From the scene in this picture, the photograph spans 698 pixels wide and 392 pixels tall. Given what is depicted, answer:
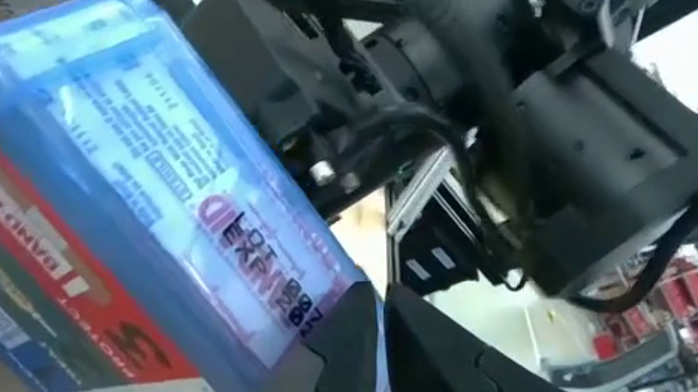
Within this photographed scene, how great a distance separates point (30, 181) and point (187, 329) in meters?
0.037

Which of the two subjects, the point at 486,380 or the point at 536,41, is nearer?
the point at 486,380

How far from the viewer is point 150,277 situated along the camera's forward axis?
84 mm

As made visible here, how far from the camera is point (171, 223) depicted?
0.086 meters

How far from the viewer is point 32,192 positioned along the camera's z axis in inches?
3.24

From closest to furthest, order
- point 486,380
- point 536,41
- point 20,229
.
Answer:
point 486,380 < point 20,229 < point 536,41

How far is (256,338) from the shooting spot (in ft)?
0.299

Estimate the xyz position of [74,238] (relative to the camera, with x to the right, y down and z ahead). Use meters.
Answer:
(-0.050, 0.008, 0.085)

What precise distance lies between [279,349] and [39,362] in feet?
0.233

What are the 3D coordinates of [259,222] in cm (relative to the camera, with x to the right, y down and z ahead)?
(-1.8, 0.5, 9.8)

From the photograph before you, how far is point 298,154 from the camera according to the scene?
0.131 meters

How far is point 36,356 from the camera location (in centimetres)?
11.8

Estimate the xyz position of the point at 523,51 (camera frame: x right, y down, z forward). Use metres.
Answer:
(0.062, -0.051, 0.177)

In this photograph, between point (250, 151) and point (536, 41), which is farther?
point (536, 41)

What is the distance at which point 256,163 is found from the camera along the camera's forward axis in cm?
10.3

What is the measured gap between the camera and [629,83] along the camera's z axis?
6.36 inches

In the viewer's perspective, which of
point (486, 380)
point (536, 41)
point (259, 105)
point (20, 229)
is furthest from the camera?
point (536, 41)

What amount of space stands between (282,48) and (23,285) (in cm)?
8.3

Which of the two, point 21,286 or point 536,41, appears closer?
point 21,286

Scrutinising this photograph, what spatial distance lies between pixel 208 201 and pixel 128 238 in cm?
1.6

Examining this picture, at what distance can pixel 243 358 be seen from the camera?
9.0 centimetres

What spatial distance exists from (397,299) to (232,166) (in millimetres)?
42
